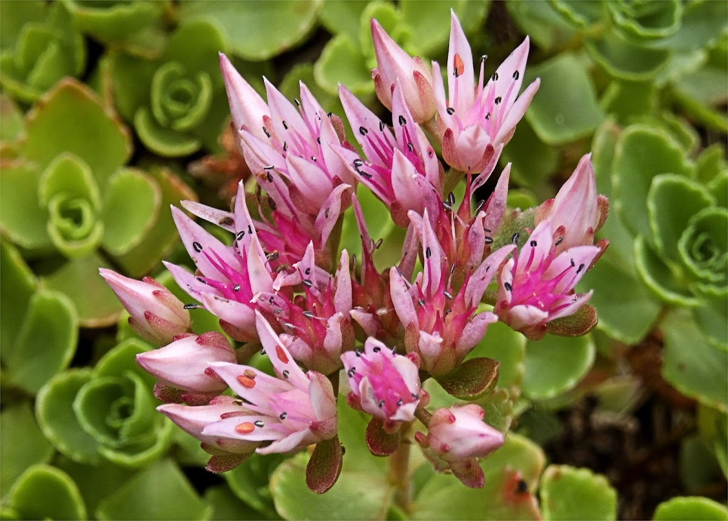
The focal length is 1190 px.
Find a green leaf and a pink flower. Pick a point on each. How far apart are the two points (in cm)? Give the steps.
Green leaf: pixel (641, 170), depth ≈ 14.8 cm
Pink flower: pixel (292, 162), depth ≈ 10.9 cm
Offset across the image ≈ 4.1 cm
Depth offset = 14.8 − 10.9 = 3.9 cm
Total distance = √(offset across the image² + depth offset²) = √(4.1² + 3.9²) = 5.7 cm
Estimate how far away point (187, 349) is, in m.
0.11
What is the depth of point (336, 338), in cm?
10.6
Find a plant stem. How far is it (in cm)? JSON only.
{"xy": [401, 470], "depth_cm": 12.5}
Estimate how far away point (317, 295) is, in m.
0.11
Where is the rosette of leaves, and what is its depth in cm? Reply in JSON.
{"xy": [105, 411], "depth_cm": 14.0}
